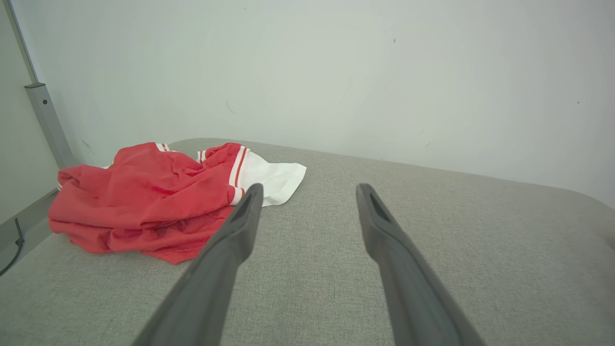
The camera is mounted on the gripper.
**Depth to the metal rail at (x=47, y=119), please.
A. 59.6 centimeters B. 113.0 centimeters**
A.

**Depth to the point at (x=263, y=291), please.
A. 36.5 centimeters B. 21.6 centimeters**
B.

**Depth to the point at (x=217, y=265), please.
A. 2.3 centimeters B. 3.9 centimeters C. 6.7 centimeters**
C.

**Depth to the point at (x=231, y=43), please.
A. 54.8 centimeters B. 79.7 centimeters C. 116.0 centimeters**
A.

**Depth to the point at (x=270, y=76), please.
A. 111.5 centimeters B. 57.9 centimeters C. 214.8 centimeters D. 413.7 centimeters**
B.

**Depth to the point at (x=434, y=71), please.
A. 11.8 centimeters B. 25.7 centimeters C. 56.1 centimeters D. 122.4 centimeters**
C.

